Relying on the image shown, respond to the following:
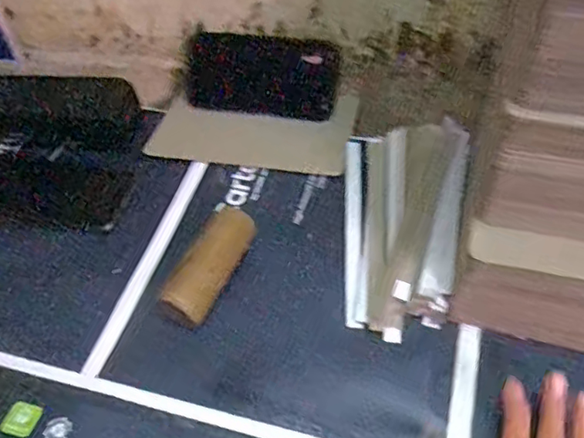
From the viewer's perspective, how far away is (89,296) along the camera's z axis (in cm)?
63.3

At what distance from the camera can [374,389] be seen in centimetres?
43.6

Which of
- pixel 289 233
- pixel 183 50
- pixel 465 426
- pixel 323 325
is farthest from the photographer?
pixel 183 50

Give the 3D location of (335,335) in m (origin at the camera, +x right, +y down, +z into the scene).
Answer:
(0.036, 0.094, 0.465)

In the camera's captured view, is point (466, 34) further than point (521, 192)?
Yes

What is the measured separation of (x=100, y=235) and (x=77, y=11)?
0.260 m

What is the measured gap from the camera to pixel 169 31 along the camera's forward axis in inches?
25.70

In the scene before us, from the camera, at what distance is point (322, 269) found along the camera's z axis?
0.503 m

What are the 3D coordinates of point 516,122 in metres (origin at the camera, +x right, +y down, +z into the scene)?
(0.136, -0.058, 0.352)

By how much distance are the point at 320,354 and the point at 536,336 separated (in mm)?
165

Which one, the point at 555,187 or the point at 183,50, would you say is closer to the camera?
the point at 555,187

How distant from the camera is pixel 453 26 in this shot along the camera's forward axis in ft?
1.905

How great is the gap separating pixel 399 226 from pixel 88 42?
0.437 m

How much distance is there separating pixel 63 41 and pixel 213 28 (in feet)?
0.638

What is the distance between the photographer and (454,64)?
59.9cm

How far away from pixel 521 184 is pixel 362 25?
0.301 metres

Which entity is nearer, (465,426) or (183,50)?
(465,426)

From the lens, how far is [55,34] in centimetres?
67.8

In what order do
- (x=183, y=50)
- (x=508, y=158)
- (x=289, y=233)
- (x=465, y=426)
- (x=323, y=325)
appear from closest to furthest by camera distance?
(x=508, y=158) → (x=465, y=426) → (x=323, y=325) → (x=289, y=233) → (x=183, y=50)

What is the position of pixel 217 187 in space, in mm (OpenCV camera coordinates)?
(-74, -31, 566)

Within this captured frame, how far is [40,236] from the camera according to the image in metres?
0.617

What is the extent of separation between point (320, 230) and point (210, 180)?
0.126 metres

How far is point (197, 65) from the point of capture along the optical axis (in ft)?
2.206
